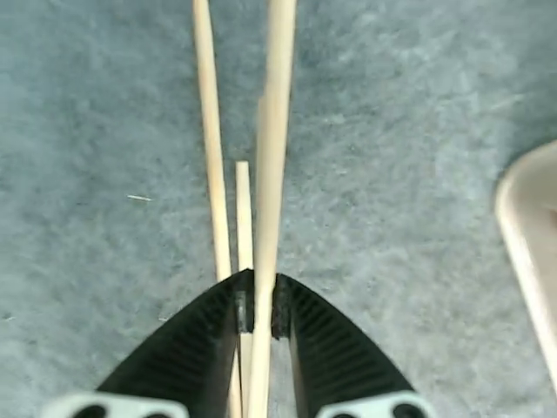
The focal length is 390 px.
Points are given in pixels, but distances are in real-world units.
### Measure how far the point at [372, 177] and the point at [193, 367] are from each other. Reply in plain English.
Best guess: 3.7 inches.

### For this image, determine the depth of the point at [372, 177]. Reply in plain English.
Roughly 5.9 inches.

### Which one is closer to the lens, the point at [156, 57] or the point at [193, 367], in this image? Reply in plain English.
The point at [193, 367] is the nearer one.

### Depth of the point at [417, 331] from the viewer? Reply in plain English.
6.6 inches.

### How far from the camera would you say the point at [385, 171] is? Reply in plain English.
It's roughly 5.8 inches from the lens.

